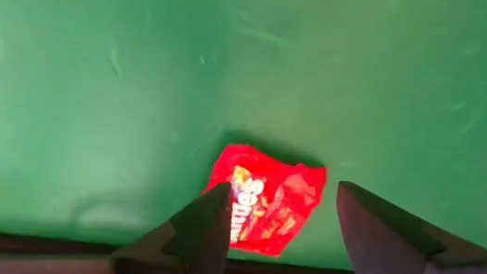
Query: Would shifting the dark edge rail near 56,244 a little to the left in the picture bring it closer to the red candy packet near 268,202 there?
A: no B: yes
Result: A
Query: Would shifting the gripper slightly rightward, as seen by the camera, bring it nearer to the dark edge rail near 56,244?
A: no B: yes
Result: A
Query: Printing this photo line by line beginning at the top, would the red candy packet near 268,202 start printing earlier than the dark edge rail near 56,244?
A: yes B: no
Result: A
